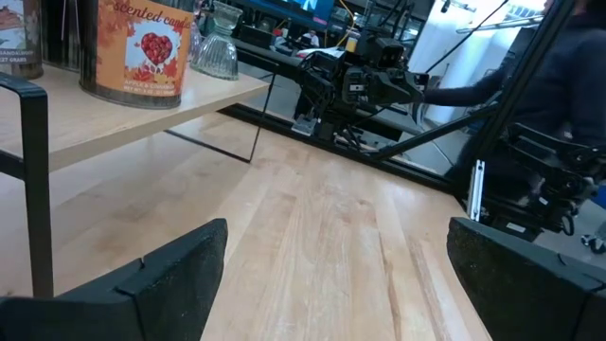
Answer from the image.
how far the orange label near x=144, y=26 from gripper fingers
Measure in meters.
0.201 m.
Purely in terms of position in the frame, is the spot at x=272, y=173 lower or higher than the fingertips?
Higher.
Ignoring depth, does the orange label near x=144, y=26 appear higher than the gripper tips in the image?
Yes.
